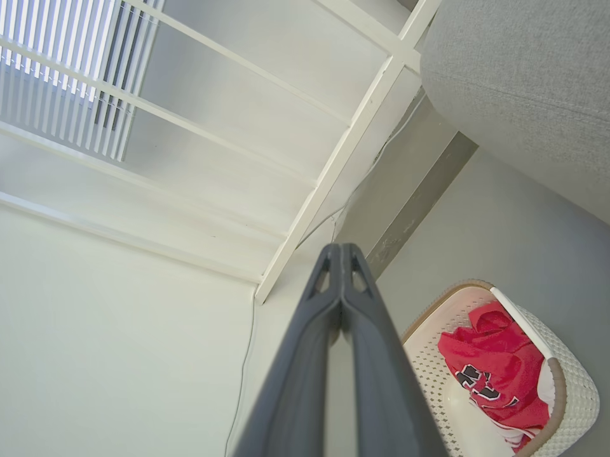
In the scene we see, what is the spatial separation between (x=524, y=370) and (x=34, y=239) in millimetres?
1159

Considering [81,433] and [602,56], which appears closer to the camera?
[602,56]

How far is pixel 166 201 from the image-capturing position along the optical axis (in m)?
1.023

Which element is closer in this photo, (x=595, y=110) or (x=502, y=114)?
(x=595, y=110)

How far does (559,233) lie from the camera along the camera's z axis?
0.461 m

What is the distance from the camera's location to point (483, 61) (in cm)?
28.5

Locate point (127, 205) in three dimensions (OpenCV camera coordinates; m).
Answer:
(-0.542, -0.069, 0.993)

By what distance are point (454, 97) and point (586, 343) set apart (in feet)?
1.201

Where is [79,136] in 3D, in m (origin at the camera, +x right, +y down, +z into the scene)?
(-0.602, -0.248, 0.868)

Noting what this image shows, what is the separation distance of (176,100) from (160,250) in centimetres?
44.0

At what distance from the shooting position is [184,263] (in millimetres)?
1021

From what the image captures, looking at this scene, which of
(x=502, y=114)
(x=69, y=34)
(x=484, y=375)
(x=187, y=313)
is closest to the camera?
(x=502, y=114)

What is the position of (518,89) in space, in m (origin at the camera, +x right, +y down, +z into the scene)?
(0.178, -0.117, 0.243)

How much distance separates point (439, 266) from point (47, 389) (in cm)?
105.2

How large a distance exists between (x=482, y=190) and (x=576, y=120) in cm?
48.9

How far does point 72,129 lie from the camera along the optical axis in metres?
0.855

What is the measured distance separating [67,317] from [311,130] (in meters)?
0.877

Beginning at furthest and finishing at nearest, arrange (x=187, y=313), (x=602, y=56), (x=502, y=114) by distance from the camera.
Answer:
(x=187, y=313), (x=502, y=114), (x=602, y=56)

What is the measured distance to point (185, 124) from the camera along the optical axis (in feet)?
2.627

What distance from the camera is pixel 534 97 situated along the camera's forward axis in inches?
8.91

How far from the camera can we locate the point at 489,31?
0.278m

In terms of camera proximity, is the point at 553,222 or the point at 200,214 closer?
the point at 553,222

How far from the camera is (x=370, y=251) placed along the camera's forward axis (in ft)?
2.794
